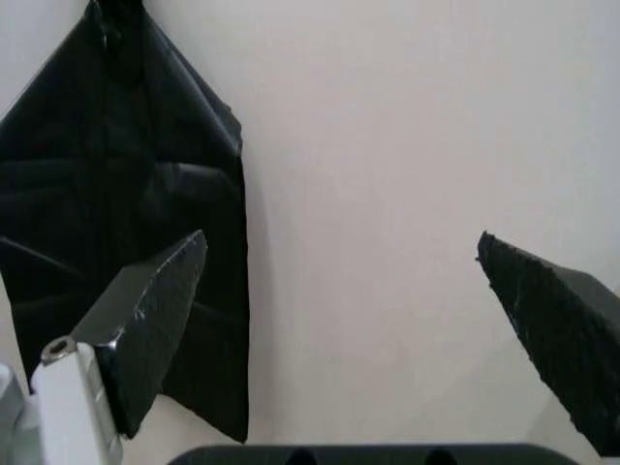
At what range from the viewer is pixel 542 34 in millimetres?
291

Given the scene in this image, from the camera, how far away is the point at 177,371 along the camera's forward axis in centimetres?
38.4

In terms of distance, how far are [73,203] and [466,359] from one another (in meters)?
0.47

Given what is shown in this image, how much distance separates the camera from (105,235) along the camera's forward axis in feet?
1.21

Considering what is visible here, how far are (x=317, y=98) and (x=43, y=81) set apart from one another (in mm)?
291

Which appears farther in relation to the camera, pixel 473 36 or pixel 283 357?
pixel 283 357

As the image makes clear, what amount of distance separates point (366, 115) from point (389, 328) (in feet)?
0.60

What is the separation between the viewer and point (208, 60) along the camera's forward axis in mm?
339

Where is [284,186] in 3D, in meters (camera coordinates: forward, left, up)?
(0.352, 0.024, 0.041)

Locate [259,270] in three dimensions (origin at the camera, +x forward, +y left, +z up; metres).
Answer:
(0.375, 0.055, -0.031)

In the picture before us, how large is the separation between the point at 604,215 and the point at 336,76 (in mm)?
290

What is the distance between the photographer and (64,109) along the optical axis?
0.34m

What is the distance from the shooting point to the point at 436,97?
1.031ft

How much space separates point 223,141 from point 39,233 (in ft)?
0.78

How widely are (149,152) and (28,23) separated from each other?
0.19m

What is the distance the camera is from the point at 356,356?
37.6 cm

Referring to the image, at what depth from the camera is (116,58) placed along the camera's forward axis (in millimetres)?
327

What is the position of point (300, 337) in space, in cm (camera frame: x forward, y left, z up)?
(38.2, 0.6, -9.3)

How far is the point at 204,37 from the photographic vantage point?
1.102ft
